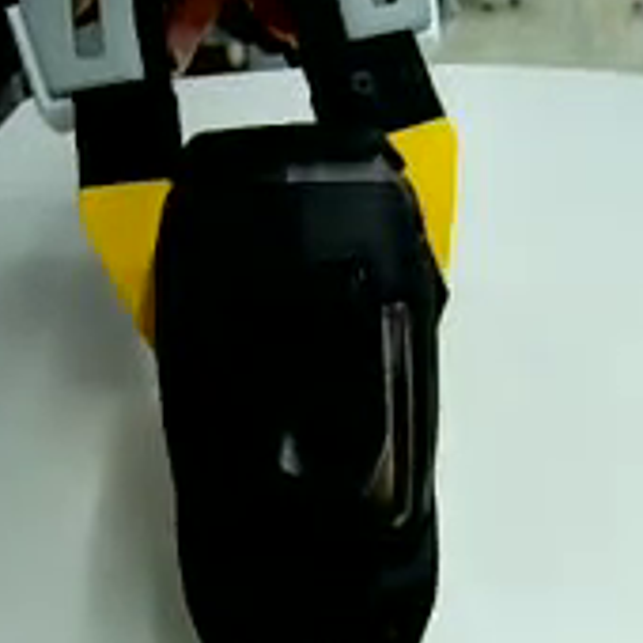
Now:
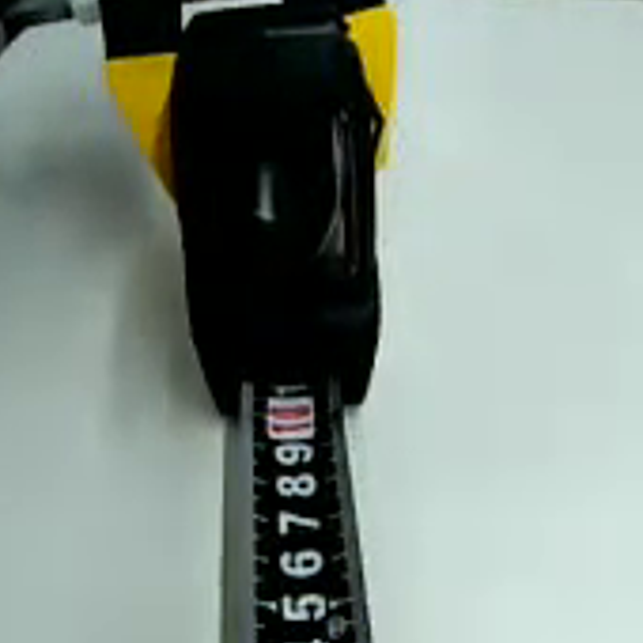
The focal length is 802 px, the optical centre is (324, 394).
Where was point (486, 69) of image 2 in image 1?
[535, 165]
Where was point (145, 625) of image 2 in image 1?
out of view
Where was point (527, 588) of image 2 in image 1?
out of view
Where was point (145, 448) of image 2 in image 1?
out of view
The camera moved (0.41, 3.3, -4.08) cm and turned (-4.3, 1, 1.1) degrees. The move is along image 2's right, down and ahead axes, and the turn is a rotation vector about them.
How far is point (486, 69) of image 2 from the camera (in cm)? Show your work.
Same point in image 1: (535, 165)
Lens distortion: too large to triangulate
Estimated depth ≈ 35.3 cm
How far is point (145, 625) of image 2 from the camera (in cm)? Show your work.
Same point in image 1: out of view, so can't triangulate
Estimated depth ≈ 15.4 cm
